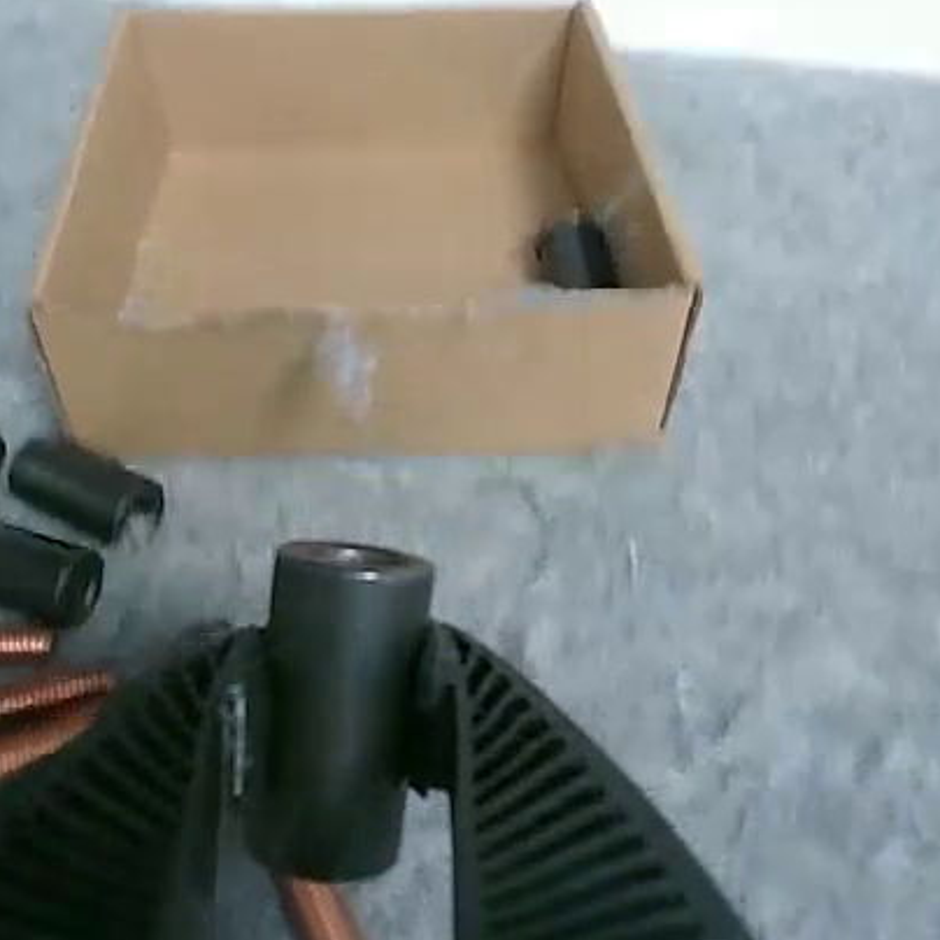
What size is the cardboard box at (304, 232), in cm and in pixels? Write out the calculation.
True span ≈ 15.0 cm
Opposite edges: (50, 238), (676, 225)
Apparent span = √((676 - 50)² + (238 - 225)²) = 626 px
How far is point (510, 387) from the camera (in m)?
0.252
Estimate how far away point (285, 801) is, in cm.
11.9
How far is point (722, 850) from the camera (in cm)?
19.7
